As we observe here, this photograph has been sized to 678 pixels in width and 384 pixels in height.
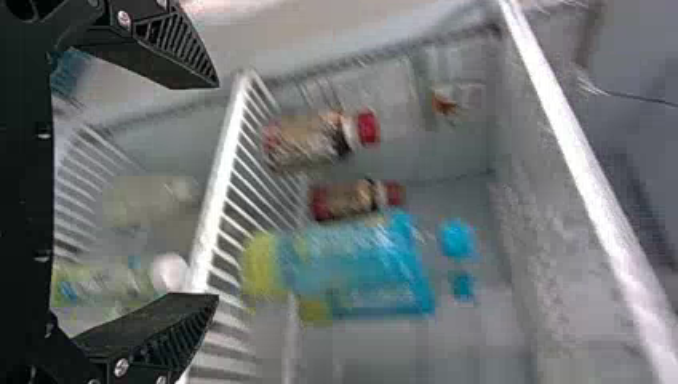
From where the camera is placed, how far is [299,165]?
38.7 centimetres

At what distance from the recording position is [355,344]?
1.738ft

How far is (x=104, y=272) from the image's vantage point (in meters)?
0.38

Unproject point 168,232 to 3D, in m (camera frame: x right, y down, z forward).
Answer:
(-0.286, 0.069, 0.563)

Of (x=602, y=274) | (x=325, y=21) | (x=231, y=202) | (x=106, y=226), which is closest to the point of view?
(x=602, y=274)

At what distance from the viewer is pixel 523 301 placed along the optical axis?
478 mm

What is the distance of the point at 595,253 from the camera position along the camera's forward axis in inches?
8.33

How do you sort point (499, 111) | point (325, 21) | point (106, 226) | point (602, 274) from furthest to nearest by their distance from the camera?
point (106, 226)
point (499, 111)
point (325, 21)
point (602, 274)

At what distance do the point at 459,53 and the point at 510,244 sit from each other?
0.29 metres

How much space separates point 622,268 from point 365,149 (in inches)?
15.54

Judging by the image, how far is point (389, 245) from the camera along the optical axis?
0.29 meters

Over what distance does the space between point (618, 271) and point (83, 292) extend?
0.48 meters

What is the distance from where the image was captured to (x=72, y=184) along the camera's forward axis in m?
0.48

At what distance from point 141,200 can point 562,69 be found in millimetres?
564

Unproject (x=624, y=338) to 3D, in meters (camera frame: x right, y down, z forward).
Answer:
(0.162, 0.086, 0.199)

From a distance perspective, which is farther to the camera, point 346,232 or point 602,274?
point 346,232

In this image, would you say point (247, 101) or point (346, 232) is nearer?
point (346, 232)

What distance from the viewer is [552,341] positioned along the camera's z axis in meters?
0.37

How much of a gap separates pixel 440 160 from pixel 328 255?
0.34 m

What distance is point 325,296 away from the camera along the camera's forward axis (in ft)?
1.33

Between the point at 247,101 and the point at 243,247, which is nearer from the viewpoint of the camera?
the point at 243,247

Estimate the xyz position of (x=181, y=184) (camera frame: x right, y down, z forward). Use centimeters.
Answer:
(-21.7, -0.8, 46.2)

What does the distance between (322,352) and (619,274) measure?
0.40 metres
